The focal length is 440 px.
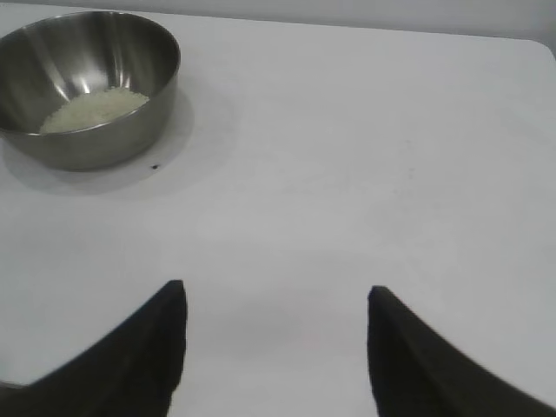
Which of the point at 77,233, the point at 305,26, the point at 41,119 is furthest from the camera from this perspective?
the point at 305,26

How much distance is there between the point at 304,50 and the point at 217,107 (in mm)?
143

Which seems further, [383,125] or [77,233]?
[383,125]

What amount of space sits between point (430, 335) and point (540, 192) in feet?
1.217

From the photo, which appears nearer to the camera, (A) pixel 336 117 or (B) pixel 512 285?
(B) pixel 512 285

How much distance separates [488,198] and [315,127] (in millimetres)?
177

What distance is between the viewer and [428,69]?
0.522 meters

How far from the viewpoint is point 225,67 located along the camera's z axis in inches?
20.72

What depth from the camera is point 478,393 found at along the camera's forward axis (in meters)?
0.075

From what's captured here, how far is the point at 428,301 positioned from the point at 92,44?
407 millimetres

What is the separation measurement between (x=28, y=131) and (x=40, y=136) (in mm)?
104

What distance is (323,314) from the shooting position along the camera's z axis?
1.103ft

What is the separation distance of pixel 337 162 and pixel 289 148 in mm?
50

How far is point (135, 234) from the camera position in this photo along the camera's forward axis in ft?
1.239

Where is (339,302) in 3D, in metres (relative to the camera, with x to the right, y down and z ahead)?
(0.045, 0.080, 0.342)

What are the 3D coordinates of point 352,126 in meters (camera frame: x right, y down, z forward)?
(0.074, -0.075, 0.461)

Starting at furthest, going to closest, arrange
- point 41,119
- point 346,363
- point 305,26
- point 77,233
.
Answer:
point 305,26, point 41,119, point 77,233, point 346,363

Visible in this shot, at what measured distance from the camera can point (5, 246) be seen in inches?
14.68

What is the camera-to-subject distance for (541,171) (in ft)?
1.380

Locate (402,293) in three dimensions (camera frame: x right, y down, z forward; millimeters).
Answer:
(91, 71, 334)

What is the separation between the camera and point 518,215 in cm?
38.9

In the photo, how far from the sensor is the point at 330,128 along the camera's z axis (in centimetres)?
45.9

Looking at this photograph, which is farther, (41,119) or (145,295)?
(41,119)
